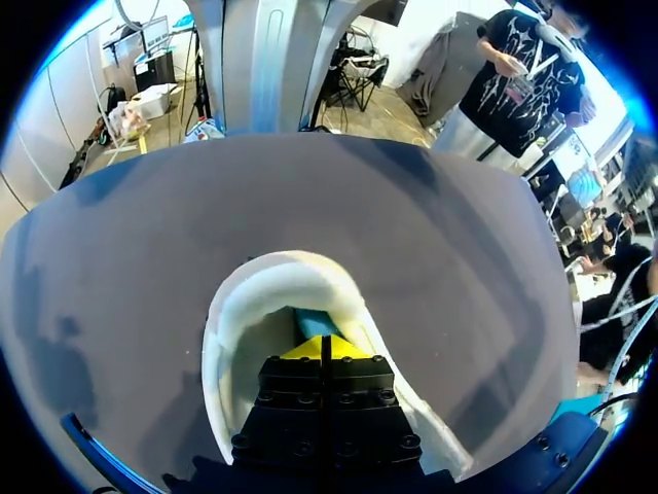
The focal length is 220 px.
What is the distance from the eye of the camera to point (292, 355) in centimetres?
8.8

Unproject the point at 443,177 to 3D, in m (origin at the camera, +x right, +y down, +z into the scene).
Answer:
(0.186, -0.119, 0.298)

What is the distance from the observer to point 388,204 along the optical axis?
0.789ft

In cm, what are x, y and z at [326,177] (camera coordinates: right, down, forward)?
(-0.1, -8.4, 23.6)

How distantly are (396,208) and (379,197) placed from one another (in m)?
0.023

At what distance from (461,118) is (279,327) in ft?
3.121

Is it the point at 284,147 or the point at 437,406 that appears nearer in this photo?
the point at 437,406

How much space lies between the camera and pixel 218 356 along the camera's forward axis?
106 mm

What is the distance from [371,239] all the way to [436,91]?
8.893 ft

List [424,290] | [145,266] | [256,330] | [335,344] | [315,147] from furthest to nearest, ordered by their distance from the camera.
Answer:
[315,147] → [424,290] → [145,266] → [256,330] → [335,344]

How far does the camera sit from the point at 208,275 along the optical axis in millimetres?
164

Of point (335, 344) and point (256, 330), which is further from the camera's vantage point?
point (256, 330)

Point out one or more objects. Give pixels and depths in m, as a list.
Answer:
- blue insole [316, 324]: 0.126 m

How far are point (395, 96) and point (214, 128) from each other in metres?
2.498

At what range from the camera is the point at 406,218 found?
23.8 cm

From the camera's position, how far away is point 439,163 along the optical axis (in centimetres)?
31.4

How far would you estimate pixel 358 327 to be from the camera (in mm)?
117

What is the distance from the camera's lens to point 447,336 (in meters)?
0.190
